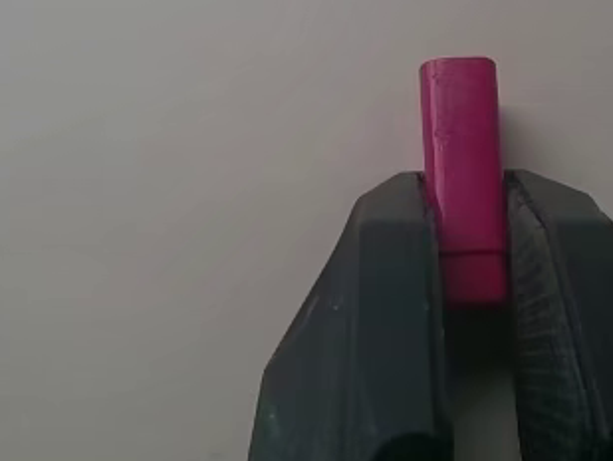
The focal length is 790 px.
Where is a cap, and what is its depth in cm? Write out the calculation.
Pixel: (465, 146)
Opposite edges: (456, 59), (472, 305)
Size in the image = sqrt((472 - 456)^2 + (305 - 59)^2) = 247 px
Physical size: about 3.1 cm
Distance from the camera = focal length * physical size / size in the image = 790 * 3.1 / 247 = 9.9 cm
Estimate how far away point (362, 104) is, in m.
0.11
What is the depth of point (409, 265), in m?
0.07
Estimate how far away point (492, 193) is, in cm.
9.2
